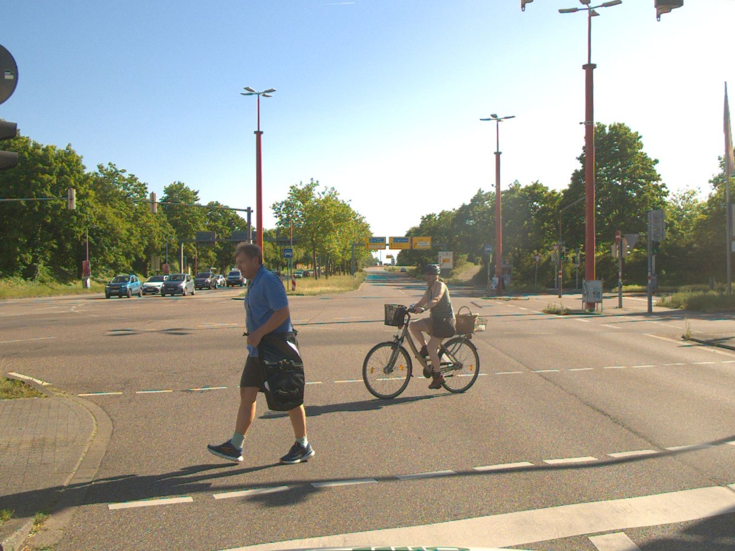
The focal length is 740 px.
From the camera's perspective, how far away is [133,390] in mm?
10111

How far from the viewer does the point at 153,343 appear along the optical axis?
16353 millimetres

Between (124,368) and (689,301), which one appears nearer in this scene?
(124,368)

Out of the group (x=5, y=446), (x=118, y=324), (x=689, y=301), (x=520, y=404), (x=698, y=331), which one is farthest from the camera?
(x=689, y=301)

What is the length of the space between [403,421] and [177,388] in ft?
12.8

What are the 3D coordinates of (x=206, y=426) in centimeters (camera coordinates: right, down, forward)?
(-167, 149, 770)

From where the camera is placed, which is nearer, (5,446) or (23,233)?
(5,446)

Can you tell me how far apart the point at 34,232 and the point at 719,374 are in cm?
6364

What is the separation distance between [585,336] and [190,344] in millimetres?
9592

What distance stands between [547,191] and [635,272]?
1213 centimetres

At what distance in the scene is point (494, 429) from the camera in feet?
24.5

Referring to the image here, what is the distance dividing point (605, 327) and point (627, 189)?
46160mm

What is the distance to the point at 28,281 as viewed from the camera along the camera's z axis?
6648cm

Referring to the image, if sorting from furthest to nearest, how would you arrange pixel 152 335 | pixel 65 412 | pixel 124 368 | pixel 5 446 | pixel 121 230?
1. pixel 121 230
2. pixel 152 335
3. pixel 124 368
4. pixel 65 412
5. pixel 5 446

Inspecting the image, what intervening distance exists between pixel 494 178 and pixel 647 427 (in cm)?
4850

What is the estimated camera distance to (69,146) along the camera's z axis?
65.6 m

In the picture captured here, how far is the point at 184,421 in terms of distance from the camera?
7.89 m

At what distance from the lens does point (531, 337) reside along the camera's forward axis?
60.1ft

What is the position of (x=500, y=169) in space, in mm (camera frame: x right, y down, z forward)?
(9873, -7538, 54994)

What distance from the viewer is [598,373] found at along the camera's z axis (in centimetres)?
1195

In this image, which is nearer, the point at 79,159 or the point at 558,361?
the point at 558,361

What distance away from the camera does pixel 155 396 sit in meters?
9.59

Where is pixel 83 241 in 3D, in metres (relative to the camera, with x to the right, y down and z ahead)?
(-27.89, -3.19, 73.08)
